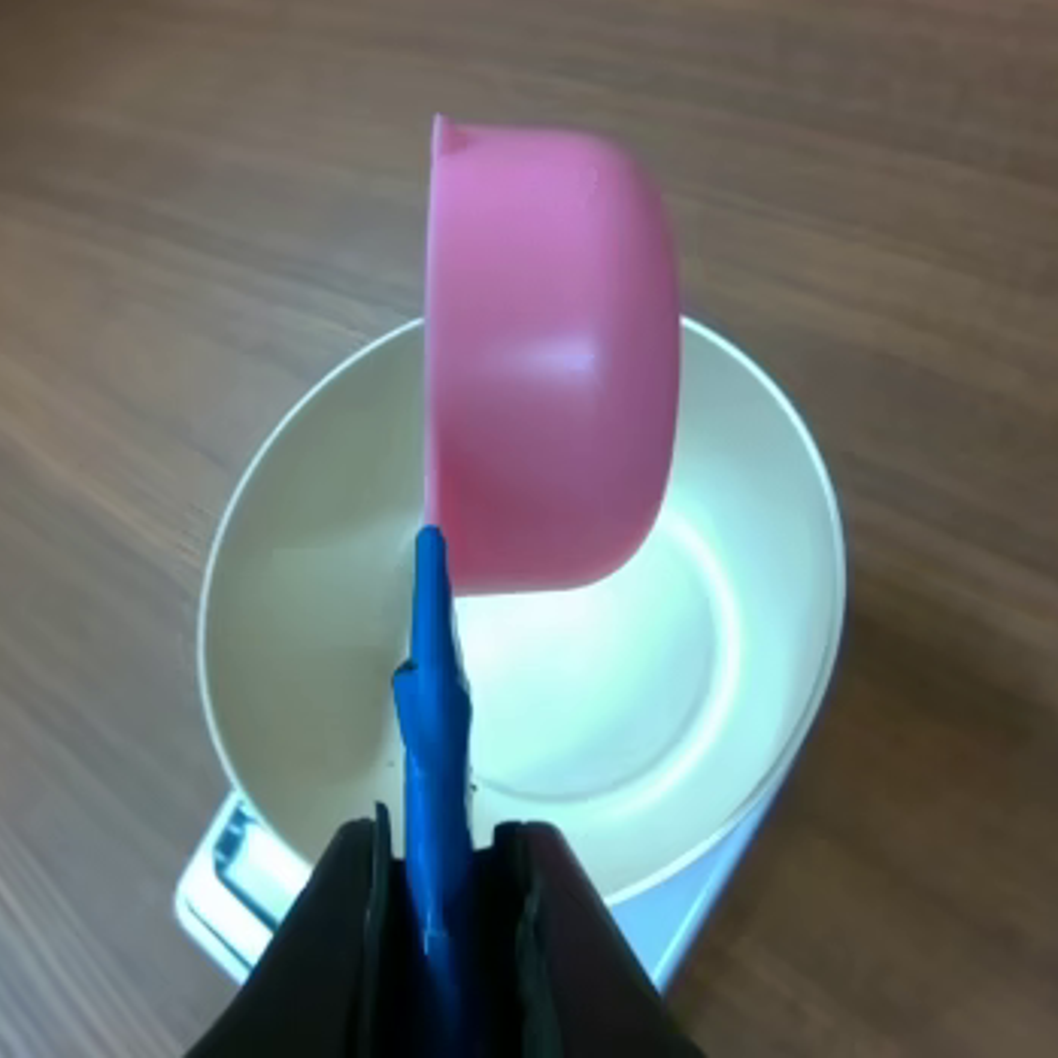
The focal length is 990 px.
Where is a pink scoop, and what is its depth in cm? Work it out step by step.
Position in the image: (550, 256)
Opposite edges: (425, 356), (677, 356)
Apparent span = 677 − 425 = 252 px
Physical span ≈ 3.6 cm
Distance = focal length × physical span ÷ apparent span = 990 × 3.6 ÷ 252 = 14.1 cm
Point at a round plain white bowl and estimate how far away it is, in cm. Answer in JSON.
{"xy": [653, 674], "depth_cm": 28.5}
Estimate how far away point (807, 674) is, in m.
0.215
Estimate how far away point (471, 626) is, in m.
0.313
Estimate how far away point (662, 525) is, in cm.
29.7
